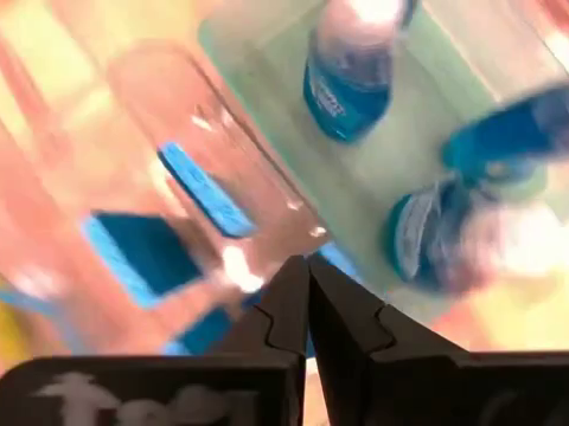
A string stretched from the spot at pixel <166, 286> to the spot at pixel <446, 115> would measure 0.252 m.
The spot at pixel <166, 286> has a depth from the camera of 0.242 m.
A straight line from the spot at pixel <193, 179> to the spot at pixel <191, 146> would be 0.119 m long.
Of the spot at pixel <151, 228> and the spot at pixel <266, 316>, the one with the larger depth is the spot at pixel <151, 228>.
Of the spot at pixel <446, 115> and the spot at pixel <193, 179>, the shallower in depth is the spot at pixel <193, 179>.
